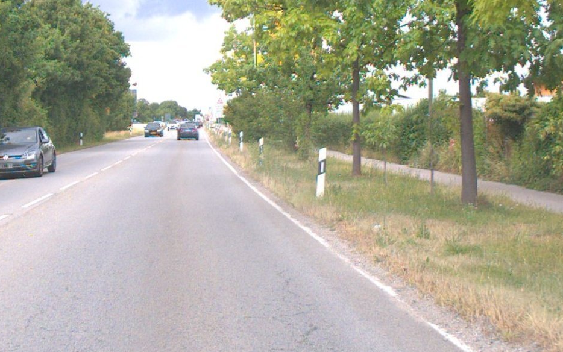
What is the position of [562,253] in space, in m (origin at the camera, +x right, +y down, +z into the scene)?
(2.91, 0.76, 10.58)

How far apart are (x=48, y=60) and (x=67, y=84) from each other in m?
6.41

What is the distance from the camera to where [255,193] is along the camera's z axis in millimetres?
20332

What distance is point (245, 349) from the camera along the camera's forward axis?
6.54 m

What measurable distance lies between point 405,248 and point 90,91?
5982 centimetres

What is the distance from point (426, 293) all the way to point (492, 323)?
139 cm

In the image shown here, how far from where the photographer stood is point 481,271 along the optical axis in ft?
30.8

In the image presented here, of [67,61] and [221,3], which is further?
[67,61]

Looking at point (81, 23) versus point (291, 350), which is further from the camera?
point (81, 23)

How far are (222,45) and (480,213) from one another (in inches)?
1702

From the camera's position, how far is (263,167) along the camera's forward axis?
27.1 m

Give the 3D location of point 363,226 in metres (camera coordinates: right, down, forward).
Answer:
(1.07, 0.63, 13.22)

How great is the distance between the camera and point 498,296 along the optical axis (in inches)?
300

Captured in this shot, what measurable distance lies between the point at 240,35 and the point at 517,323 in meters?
51.0

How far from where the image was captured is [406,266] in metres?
9.87

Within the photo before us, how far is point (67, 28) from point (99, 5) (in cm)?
1352

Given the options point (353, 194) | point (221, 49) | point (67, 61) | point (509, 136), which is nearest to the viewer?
point (353, 194)

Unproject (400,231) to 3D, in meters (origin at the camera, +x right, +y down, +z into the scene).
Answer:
(1.51, 0.66, 12.78)

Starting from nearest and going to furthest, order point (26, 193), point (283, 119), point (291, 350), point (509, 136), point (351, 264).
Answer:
point (291, 350), point (351, 264), point (26, 193), point (509, 136), point (283, 119)

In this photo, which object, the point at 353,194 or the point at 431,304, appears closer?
the point at 431,304

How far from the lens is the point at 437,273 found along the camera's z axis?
361 inches

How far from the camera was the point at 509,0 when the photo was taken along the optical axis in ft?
30.2

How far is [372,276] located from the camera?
31.6 feet
